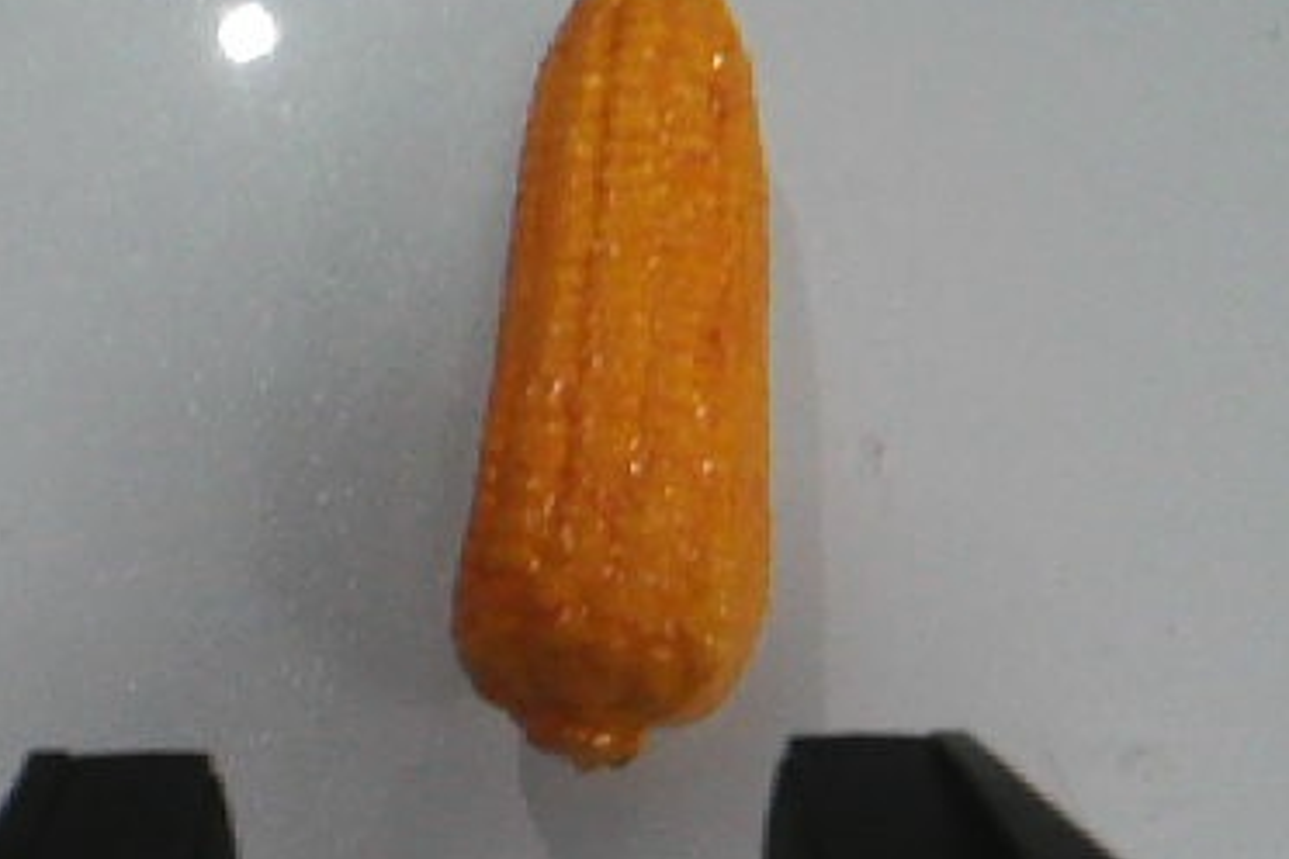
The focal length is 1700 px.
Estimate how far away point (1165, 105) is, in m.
0.303
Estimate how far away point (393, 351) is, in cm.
30.0
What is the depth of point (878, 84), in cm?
30.8
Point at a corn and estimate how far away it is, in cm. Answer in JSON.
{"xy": [615, 580], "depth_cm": 23.5}
